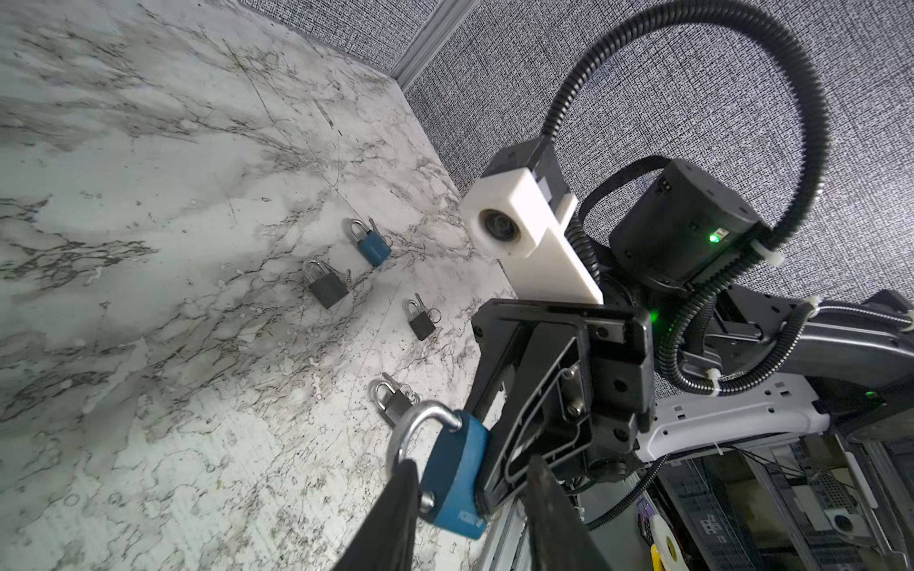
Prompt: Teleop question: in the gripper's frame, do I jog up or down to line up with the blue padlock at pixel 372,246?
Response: down

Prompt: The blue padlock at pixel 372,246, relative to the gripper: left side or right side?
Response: left

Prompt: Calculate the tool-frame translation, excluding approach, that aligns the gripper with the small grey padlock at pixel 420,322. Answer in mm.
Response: 61 mm to the left; 133 mm down

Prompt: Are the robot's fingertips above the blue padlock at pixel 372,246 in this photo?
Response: no

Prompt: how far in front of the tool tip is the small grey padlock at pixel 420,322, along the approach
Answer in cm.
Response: 29.9 cm

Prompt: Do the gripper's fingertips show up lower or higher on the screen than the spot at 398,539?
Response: higher

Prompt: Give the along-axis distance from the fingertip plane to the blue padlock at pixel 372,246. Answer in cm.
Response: 32.6 cm

